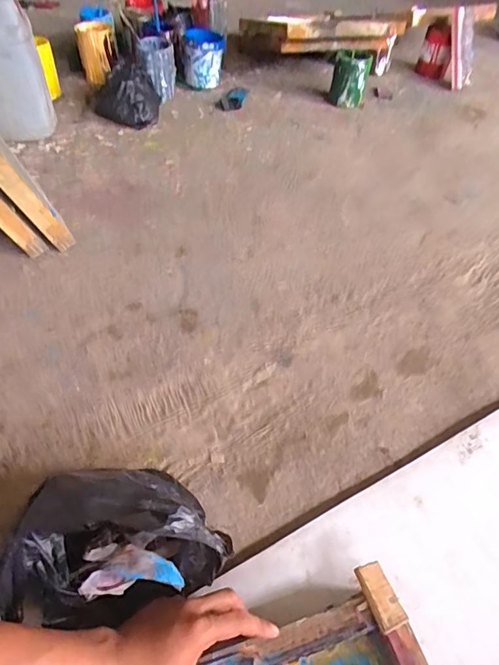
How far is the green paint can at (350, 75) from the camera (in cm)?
129.3
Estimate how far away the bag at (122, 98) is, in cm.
118.9
